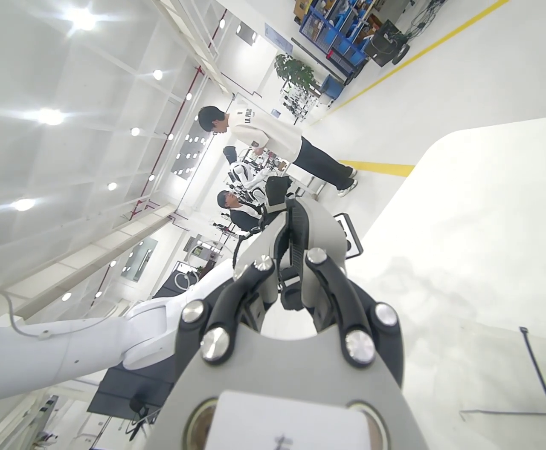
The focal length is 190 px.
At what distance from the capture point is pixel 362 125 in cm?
261.4

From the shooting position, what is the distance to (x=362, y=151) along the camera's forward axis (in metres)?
2.23

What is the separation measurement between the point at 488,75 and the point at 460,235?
168.4 centimetres

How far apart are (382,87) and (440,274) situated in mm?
3185

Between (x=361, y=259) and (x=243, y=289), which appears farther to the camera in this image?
(x=361, y=259)

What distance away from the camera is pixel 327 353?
0.06 metres

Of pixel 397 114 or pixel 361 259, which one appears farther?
pixel 397 114

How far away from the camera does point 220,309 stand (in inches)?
2.60

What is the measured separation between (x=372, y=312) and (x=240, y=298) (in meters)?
0.05

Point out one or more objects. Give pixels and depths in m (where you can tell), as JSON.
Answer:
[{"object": "table", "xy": [469, 213], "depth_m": 0.299}, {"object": "thin black zip tie", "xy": [532, 358]}]

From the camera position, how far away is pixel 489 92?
117.3 cm

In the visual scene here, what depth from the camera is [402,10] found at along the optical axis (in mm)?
3048

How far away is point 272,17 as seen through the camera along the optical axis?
3764 millimetres

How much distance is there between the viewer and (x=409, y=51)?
2512mm

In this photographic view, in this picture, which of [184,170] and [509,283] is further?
[184,170]

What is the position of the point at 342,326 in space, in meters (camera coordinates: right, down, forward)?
(0.017, 0.038, 0.061)

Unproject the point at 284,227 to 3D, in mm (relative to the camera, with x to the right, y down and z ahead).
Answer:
(-3, 10, 109)

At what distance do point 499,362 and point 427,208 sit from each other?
241 mm
